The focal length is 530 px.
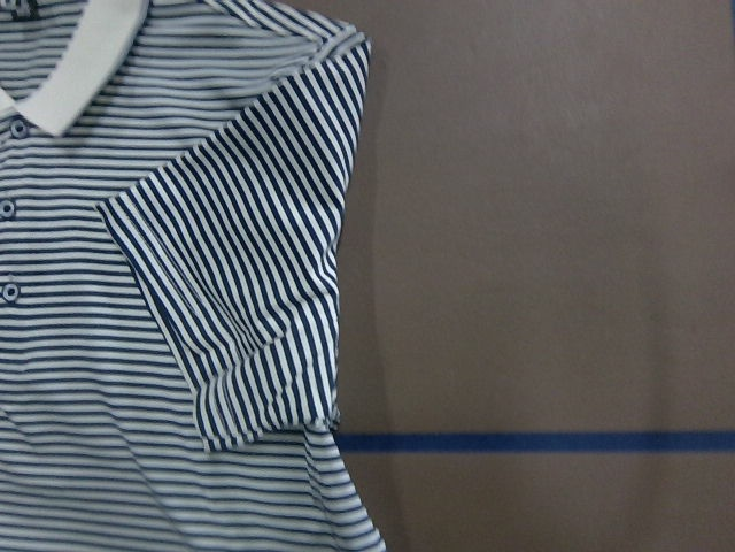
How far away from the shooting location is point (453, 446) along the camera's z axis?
0.262 metres

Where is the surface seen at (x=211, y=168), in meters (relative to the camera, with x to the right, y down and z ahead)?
(-0.086, -0.058, 0.292)

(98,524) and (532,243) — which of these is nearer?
(532,243)

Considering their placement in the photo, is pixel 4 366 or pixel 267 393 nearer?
pixel 267 393

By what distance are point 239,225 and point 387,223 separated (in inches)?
3.12

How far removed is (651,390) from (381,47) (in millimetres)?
220

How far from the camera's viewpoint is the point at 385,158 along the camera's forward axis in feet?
0.926

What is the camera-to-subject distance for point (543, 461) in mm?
254

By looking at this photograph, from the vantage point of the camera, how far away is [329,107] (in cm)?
27.6

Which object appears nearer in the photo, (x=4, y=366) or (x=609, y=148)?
(x=609, y=148)

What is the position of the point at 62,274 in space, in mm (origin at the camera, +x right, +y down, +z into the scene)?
(-175, 0, 304)

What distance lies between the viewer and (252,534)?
0.269 meters

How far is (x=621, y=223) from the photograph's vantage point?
0.845 ft

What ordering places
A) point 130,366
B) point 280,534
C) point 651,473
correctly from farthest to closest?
1. point 130,366
2. point 280,534
3. point 651,473

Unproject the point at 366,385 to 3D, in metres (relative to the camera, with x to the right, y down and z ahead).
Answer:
(-0.001, 0.057, 0.273)

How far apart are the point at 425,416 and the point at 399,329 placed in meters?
0.045

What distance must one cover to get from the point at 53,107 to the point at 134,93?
0.160 ft

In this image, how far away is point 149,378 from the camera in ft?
0.949

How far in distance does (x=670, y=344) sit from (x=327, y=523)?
7.36 inches

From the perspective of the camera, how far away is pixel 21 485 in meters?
0.295

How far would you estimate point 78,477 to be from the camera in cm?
29.0

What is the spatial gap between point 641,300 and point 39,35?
0.375 metres

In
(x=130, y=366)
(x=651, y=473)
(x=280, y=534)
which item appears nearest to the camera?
(x=651, y=473)
